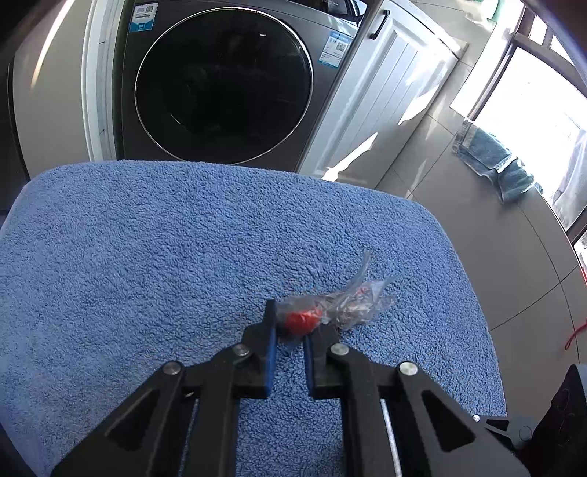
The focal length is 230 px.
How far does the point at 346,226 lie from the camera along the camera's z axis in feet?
0.722

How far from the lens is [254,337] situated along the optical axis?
0.292 feet

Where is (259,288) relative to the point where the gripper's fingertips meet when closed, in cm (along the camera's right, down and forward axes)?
(-2.0, -0.7, 2.1)

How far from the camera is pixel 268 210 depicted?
0.196 metres

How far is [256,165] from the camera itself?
687 mm

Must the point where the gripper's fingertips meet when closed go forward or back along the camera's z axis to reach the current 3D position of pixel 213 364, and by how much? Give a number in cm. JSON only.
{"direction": "back", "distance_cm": 6.2}

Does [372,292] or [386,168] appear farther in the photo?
[386,168]

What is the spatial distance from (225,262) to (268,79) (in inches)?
20.83

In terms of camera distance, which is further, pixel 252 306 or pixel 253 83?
pixel 253 83

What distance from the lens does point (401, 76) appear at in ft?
1.706

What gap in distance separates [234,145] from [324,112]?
0.302 m

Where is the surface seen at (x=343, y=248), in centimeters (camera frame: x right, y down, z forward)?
(4.8, 0.1, 20.0)

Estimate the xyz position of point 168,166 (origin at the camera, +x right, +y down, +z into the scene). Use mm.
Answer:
(-119, -79, 188)

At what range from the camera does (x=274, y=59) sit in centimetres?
40.8

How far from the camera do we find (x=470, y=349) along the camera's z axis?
180 millimetres

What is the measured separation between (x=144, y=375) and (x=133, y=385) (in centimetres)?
1.0

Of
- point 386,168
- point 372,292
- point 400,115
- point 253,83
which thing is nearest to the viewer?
point 372,292

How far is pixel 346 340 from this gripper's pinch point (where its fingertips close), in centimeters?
5.3

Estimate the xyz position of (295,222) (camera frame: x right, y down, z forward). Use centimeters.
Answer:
(0.5, -2.2, 19.9)

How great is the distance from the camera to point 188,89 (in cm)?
42.0

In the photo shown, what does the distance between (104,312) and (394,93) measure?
88.0 centimetres

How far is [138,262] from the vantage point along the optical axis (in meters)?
0.129

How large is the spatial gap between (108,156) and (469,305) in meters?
0.966

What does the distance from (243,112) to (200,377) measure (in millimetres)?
618

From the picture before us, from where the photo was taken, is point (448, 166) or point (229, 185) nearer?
point (229, 185)

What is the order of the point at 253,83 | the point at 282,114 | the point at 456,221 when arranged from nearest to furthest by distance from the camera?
the point at 253,83, the point at 282,114, the point at 456,221

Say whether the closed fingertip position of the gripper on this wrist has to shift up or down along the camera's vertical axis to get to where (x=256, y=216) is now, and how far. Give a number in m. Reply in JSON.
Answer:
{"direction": "up", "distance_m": 0.061}
